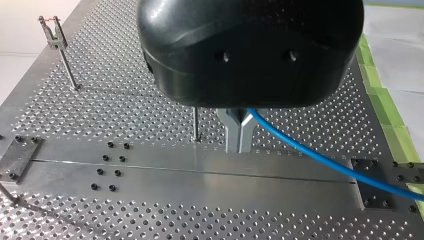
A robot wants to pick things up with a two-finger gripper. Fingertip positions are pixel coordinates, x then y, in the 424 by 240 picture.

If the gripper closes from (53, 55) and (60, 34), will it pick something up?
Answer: No

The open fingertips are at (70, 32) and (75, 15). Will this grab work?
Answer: No

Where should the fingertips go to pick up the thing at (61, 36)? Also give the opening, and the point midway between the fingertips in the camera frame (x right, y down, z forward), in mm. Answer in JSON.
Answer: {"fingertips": [[37, 32], [68, 31]], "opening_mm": 55, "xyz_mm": [-304, -178, 574]}

